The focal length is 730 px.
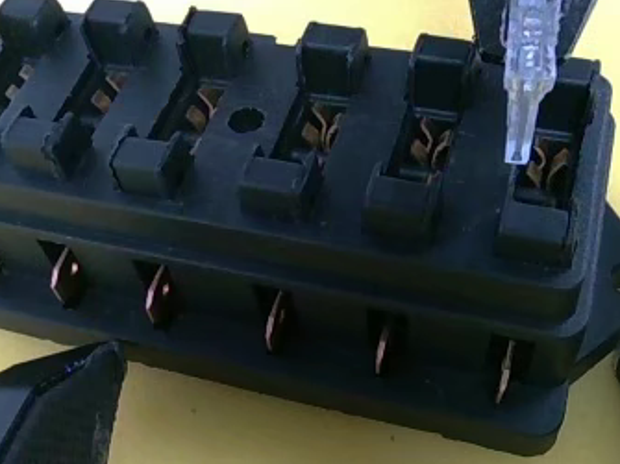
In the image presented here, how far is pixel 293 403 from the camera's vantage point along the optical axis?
0.335 ft

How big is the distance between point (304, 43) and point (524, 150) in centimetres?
3.3

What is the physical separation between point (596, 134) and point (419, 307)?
0.099 feet

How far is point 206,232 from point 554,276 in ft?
0.135

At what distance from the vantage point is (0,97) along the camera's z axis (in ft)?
0.338

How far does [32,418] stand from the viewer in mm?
70

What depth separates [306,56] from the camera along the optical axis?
9.7 cm

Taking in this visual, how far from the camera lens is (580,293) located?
0.079 m

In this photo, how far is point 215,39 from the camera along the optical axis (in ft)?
0.326

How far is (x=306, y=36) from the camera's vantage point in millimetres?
98

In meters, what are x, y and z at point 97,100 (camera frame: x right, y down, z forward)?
(-0.030, -0.018, 0.104)

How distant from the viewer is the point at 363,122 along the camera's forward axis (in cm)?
9.5

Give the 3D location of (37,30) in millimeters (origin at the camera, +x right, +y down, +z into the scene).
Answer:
(-39, -29, 105)

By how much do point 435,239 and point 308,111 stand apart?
28 millimetres

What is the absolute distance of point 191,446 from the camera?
10.0 centimetres

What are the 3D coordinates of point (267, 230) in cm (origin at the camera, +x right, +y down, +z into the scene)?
(-0.5, 0.0, 8.7)

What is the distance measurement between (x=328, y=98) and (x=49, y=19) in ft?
0.142
